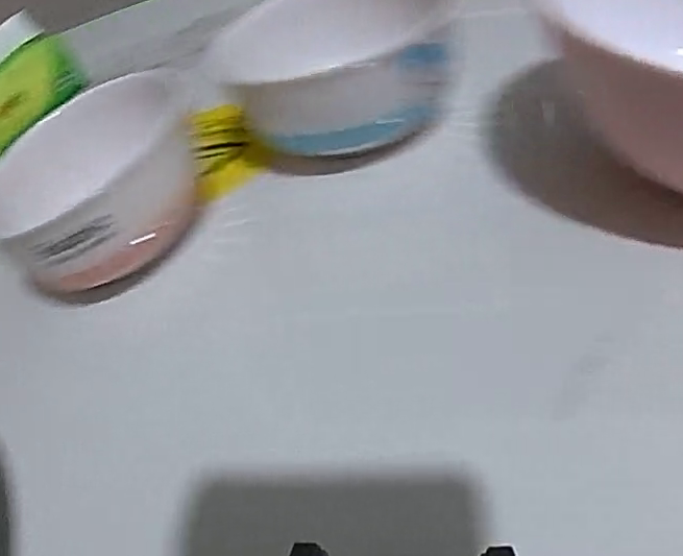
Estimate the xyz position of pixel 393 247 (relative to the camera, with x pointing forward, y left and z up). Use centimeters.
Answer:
(25.3, -2.0, 1.2)

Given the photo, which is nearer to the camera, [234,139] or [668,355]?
[668,355]

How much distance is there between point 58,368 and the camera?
267 millimetres

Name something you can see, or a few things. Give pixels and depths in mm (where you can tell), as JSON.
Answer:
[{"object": "lettered bowl", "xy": [99, 188], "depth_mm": 233}, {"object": "blue-banded bowl", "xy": [334, 63]}]

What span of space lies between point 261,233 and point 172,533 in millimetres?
138

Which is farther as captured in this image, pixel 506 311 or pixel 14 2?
pixel 14 2

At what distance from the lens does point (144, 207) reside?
252 millimetres

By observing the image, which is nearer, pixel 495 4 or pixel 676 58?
pixel 676 58

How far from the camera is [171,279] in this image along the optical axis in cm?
28.2

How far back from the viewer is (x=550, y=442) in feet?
0.582

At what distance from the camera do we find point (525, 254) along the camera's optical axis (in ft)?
0.757

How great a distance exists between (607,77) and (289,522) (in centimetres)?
16.6

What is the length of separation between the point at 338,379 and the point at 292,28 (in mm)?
199

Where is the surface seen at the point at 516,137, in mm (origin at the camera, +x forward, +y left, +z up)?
(280, -78, 66)

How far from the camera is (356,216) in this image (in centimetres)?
27.2

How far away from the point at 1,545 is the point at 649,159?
276 mm

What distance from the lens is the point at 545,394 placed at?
0.189 m

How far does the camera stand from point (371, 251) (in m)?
0.254
